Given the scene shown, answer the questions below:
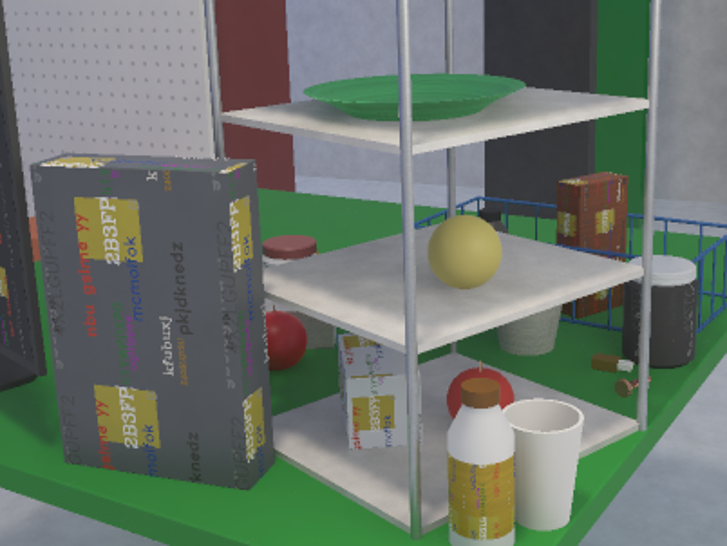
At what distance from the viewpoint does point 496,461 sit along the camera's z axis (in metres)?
0.834

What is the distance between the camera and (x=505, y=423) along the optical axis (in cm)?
84.2

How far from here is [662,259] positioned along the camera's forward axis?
122.3 cm

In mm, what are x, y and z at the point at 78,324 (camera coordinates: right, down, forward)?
(-260, 47, 982)

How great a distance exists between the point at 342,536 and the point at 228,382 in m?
0.165

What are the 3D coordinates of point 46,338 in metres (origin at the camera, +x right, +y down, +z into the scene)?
(-0.403, 0.084, 1.370)

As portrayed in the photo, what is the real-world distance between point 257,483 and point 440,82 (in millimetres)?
413

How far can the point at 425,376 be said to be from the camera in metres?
1.191

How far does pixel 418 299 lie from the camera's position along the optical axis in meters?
0.951

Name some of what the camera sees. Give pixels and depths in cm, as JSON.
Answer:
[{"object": "plate", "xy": [420, 91], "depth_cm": 102.0}, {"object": "box", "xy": [156, 315], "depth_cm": 95.0}, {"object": "cup", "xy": [545, 460], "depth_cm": 86.4}]

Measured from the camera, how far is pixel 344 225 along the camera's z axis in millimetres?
1868

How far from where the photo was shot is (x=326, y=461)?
1.006 m

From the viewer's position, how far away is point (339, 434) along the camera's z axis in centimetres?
106.0
